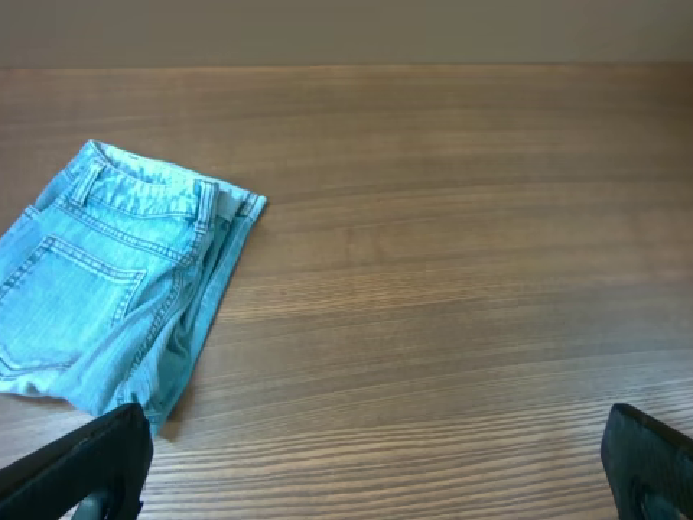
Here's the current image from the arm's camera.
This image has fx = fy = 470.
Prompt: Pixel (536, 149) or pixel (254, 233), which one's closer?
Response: pixel (254, 233)

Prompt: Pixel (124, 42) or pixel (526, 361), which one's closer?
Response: pixel (526, 361)

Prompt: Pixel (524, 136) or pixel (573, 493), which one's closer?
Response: pixel (573, 493)

